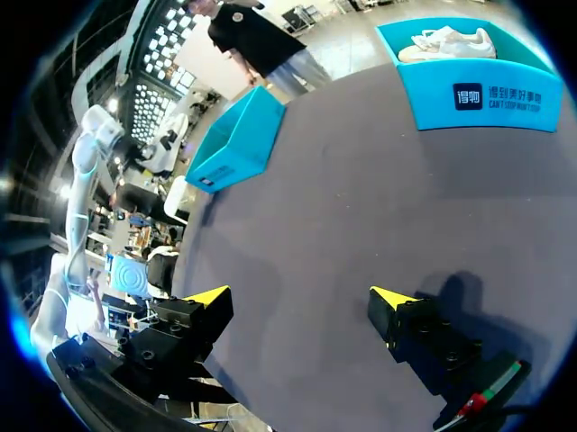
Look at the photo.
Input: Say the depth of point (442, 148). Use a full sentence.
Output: Relative to the camera, point (442, 148) sits at a depth of 23.6 centimetres.
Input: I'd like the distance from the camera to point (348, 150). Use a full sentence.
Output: In camera coordinates, point (348, 150) has a depth of 36.1 centimetres.
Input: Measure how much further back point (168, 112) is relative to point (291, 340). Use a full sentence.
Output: The range offset of point (168, 112) beyond point (291, 340) is 453.1 centimetres.
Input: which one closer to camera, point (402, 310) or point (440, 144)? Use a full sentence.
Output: When point (402, 310) and point (440, 144) are compared by distance to the camera, the closer is point (402, 310).
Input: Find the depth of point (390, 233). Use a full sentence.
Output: Measured from the camera, point (390, 233) is 25.8 centimetres away.
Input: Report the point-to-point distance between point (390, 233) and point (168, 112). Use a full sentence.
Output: The actual distance between point (390, 233) and point (168, 112) is close to 787.8 centimetres.
